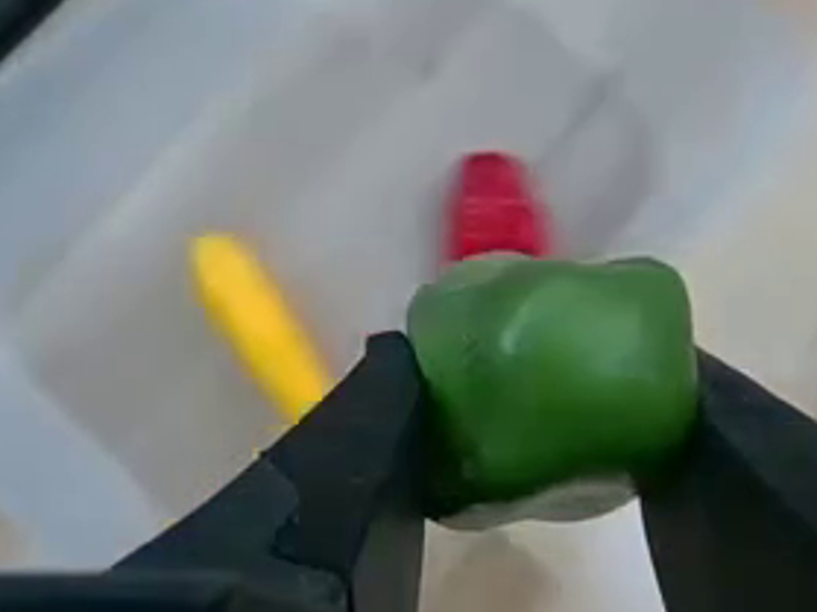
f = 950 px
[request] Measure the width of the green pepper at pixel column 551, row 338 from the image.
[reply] 25 mm
